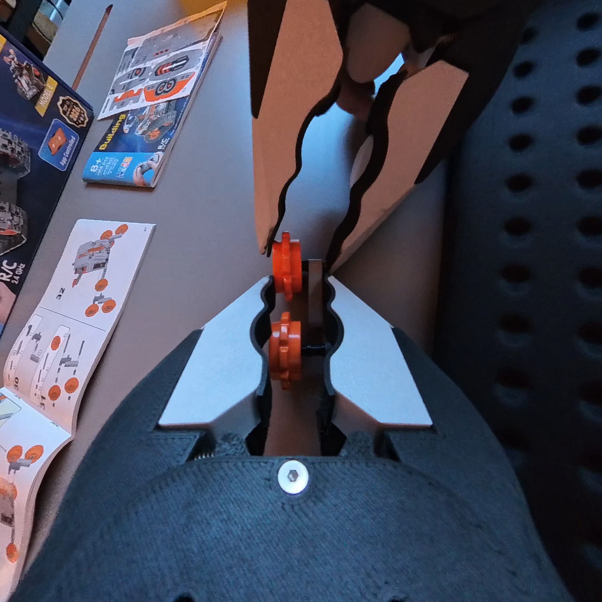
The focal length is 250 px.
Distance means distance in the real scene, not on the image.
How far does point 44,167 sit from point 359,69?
0.37 metres

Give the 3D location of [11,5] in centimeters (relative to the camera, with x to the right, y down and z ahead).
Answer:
(-137.9, -140.7, 120.4)

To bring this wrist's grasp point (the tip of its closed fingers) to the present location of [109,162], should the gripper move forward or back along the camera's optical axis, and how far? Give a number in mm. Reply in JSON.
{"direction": "forward", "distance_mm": 121}

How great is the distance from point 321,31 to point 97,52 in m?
0.51

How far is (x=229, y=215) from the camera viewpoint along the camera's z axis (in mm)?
200

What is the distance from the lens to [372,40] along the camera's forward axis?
106 mm

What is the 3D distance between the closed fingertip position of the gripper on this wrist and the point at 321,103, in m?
0.08

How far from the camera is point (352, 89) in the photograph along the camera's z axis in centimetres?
13.4

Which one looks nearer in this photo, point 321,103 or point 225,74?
point 321,103

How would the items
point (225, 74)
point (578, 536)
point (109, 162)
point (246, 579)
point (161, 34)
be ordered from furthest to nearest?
point (161, 34) > point (109, 162) > point (225, 74) > point (578, 536) > point (246, 579)

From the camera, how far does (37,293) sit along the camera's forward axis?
0.27m

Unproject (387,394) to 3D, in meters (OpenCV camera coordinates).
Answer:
(0.024, 0.026, 0.070)

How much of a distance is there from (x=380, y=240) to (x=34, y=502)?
32.1cm

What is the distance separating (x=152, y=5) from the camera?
0.35m

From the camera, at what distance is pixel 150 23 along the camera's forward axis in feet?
1.11

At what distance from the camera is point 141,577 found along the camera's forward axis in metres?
0.04

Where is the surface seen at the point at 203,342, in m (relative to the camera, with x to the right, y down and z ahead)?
(-0.034, 0.015, 0.089)

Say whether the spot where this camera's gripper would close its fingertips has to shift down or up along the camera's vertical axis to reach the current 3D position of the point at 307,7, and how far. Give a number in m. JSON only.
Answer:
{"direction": "up", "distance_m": 0.087}

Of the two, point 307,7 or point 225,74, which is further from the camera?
point 225,74

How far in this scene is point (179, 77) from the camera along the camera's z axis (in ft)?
0.90

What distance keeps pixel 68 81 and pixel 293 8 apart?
1.727 feet

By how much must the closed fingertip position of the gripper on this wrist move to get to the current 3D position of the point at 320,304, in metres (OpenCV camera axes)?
(0.011, 0.017, -0.013)

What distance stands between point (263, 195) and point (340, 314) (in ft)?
0.23

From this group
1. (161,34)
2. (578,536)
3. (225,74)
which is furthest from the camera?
(161,34)

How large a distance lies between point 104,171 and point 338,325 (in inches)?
12.68

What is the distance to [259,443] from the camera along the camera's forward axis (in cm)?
14.6

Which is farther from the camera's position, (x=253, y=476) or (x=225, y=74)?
(x=225, y=74)
